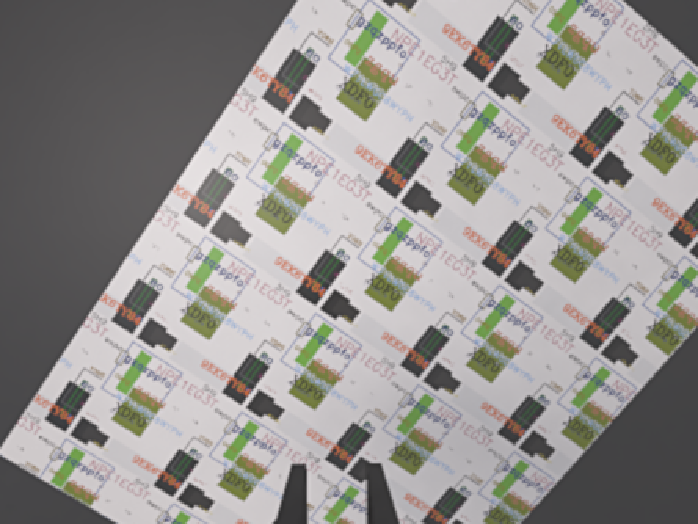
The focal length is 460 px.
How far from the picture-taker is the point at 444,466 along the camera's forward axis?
0.683 feet

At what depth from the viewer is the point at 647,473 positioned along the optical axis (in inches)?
8.45

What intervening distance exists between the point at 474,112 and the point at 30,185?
17.5 cm

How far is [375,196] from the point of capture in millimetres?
185

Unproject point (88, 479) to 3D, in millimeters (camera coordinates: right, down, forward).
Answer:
(-115, 96, 200)

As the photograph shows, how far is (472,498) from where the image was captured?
21.2 centimetres

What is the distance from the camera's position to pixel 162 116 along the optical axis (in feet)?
0.576

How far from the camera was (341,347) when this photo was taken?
0.196 metres

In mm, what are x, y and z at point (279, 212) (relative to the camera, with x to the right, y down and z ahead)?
(-28, -20, 184)

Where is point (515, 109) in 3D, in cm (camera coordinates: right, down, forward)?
(6.4, -5.9, 18.3)

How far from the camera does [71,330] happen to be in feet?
0.617

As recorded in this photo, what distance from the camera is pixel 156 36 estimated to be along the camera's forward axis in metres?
0.171

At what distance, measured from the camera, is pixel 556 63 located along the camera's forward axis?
0.181 meters
